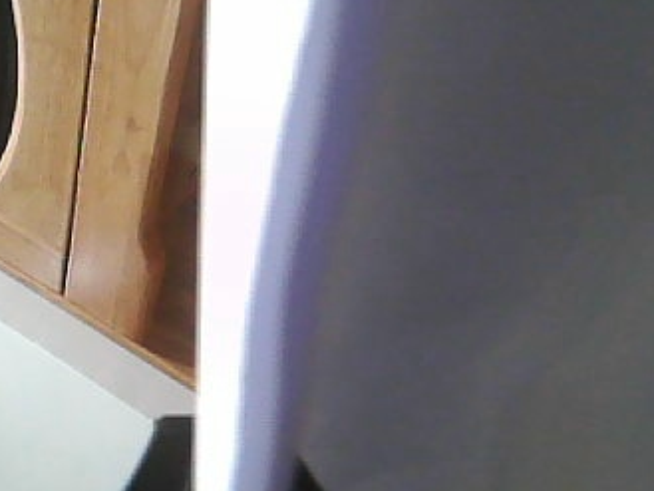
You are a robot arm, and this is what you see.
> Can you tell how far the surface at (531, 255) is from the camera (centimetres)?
Approximately 38.1 centimetres.
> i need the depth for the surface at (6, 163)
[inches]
Approximately 29.9 inches.
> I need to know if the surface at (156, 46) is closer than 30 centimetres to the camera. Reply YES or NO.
NO.
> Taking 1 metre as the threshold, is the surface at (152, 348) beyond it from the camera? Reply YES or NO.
NO.
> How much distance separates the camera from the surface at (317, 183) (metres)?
Approximately 0.315 metres.
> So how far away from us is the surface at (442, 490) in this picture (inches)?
Approximately 15.7 inches.
